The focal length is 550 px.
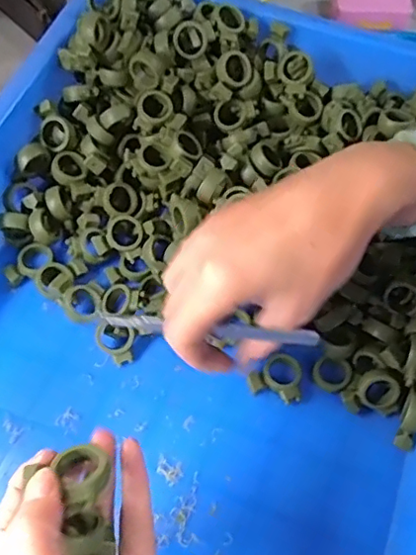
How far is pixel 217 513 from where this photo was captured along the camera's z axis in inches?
13.32

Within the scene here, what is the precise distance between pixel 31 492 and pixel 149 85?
0.327m

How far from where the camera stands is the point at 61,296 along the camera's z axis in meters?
0.401

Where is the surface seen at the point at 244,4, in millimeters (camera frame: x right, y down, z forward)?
(31, -217, 472)

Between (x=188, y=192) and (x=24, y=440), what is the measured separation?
0.214 m

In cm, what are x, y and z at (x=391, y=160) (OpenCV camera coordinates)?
(9.0, -5.5, 27.2)

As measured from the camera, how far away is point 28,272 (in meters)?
0.422

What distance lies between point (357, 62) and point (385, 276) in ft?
0.649

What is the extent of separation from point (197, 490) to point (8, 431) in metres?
0.133

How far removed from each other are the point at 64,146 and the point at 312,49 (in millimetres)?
218

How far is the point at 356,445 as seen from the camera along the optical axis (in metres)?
0.359

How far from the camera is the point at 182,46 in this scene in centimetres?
46.8

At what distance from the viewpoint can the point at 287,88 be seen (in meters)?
0.451

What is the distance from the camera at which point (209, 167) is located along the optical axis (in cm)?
41.3

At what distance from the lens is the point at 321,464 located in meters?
0.354

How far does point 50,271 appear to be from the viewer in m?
0.419

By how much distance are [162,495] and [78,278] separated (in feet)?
0.556

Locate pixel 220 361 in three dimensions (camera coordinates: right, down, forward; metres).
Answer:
(0.008, 0.051, 0.321)
